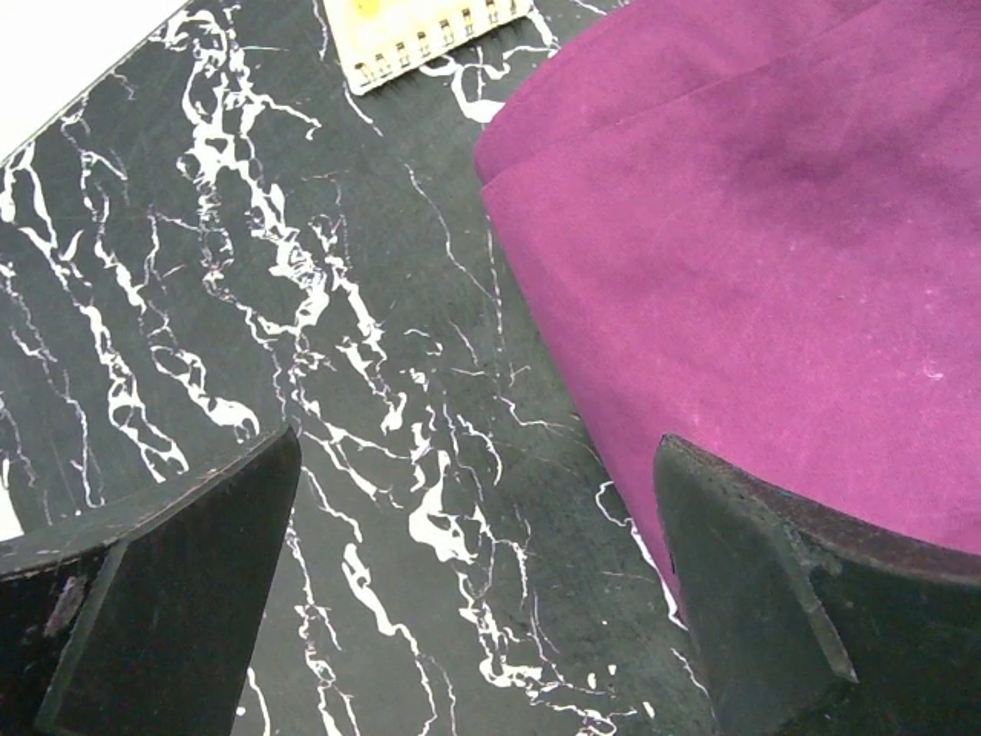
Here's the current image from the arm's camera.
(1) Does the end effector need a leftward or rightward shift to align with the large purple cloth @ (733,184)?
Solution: Confirmed: right.
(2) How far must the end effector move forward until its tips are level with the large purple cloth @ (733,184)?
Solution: About 4.4 in, forward only.
